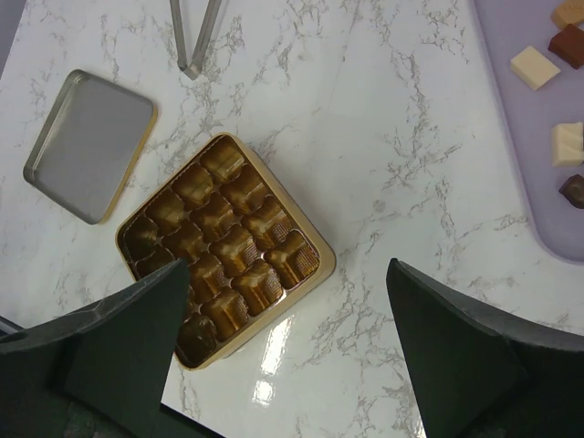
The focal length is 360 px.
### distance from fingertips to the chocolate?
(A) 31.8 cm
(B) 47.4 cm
A

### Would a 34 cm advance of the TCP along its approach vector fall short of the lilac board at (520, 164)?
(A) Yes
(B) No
B

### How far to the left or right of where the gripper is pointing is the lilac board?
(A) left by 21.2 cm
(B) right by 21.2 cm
B

